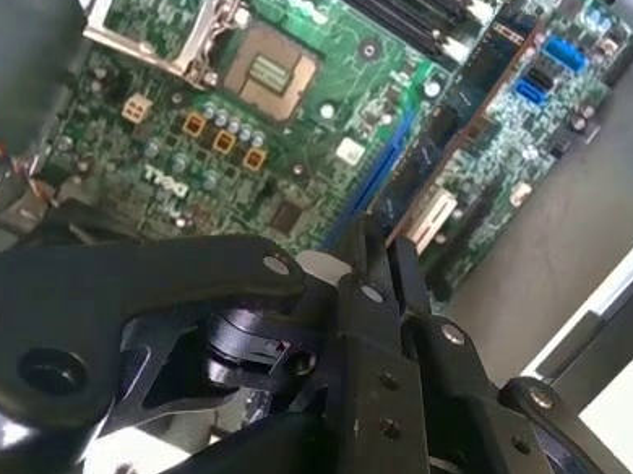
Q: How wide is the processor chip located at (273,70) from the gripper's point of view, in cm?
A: Around 4 centimetres across.
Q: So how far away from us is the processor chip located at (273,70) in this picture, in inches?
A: Depth: 13 inches.
